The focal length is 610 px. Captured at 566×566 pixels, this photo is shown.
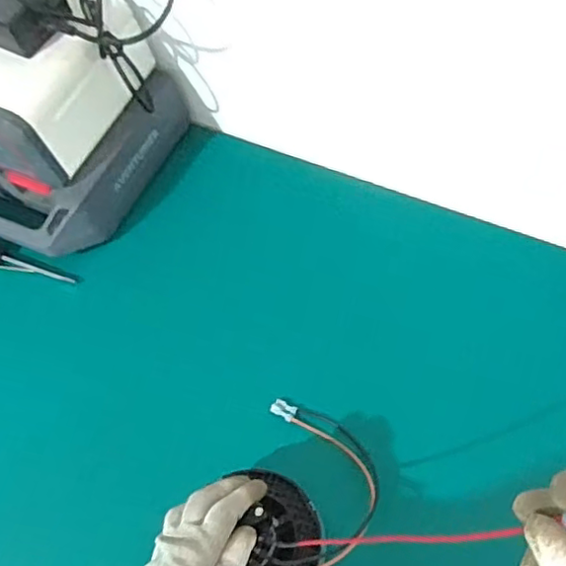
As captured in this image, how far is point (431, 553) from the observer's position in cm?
50.2

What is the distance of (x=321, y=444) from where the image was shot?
0.606m

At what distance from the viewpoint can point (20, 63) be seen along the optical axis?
2.227ft

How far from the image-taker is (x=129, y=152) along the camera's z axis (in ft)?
2.459

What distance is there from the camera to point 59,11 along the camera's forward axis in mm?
696

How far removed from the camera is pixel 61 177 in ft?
2.296

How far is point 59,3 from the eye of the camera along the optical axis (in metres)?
0.691

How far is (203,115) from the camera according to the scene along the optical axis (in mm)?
810
